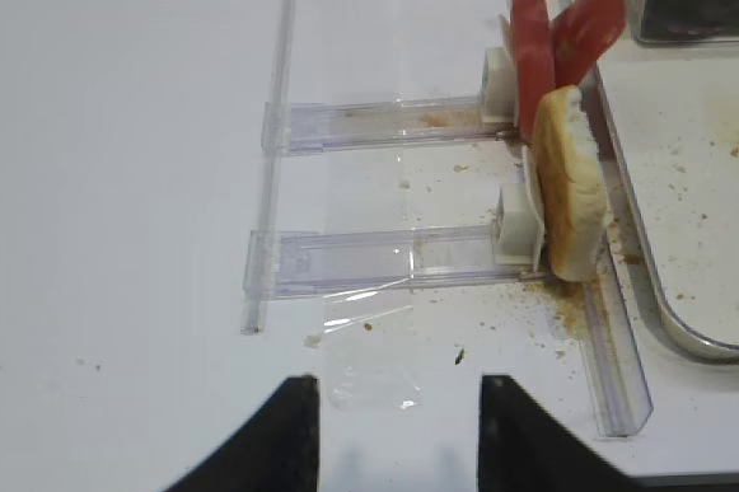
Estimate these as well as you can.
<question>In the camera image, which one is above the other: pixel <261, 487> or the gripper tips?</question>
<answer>The gripper tips appear above pixel <261, 487> in the camera image.</answer>
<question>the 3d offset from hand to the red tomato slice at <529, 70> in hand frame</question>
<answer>To get to the red tomato slice at <529, 70>: 7.0 cm right, 5.1 cm up and 23.0 cm forward.</answer>
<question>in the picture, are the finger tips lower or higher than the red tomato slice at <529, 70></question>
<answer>In the picture, the finger tips appear lower than the red tomato slice at <529, 70>.</answer>
